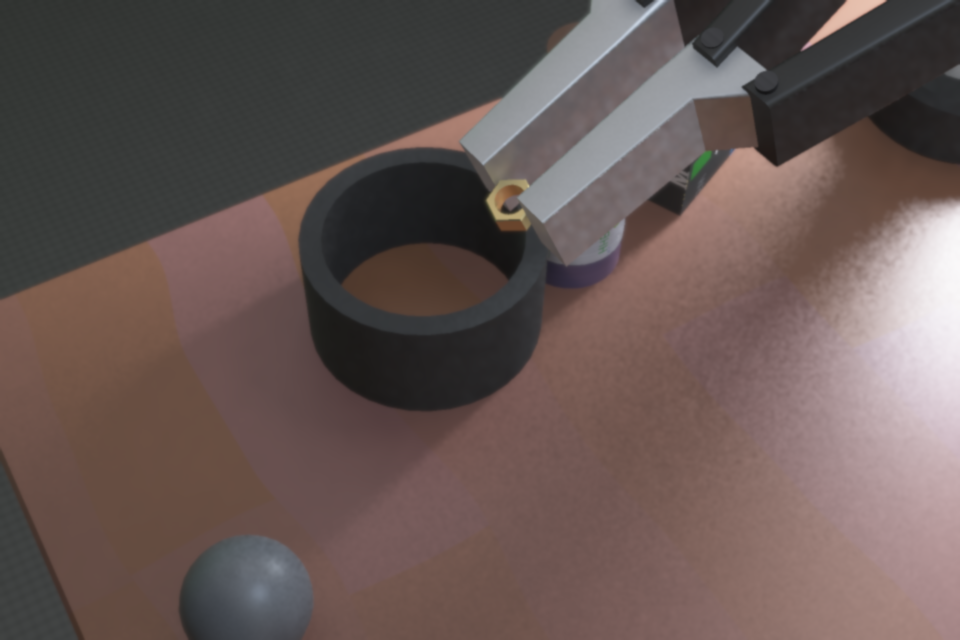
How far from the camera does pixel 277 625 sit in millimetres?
400

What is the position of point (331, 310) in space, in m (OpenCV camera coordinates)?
(-0.053, -0.003, 0.461)

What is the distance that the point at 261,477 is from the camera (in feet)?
1.54

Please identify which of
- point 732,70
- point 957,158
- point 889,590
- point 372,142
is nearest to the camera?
point 732,70

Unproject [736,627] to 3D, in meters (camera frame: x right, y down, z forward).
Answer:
(0.087, 0.104, 0.437)

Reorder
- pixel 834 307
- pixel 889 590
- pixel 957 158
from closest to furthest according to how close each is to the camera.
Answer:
pixel 889 590 < pixel 834 307 < pixel 957 158

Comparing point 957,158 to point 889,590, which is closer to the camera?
point 889,590

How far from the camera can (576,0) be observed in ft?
5.78

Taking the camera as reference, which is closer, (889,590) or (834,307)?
(889,590)

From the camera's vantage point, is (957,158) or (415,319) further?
(957,158)

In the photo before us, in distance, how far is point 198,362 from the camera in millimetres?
501

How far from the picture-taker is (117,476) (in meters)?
0.47

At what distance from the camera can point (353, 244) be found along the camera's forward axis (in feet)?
1.70

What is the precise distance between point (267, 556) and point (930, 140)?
1.124ft

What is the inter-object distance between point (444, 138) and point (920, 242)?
0.21 metres

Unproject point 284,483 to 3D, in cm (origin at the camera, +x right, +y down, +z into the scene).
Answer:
(-7.1, 5.9, 46.8)

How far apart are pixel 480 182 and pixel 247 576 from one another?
0.18 metres

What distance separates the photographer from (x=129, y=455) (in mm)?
475

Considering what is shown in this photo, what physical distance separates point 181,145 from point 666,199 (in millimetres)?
1134

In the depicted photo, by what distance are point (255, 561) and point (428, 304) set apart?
151mm

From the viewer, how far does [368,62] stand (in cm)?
167.7

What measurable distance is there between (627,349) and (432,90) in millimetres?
1185

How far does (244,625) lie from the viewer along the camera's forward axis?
396mm
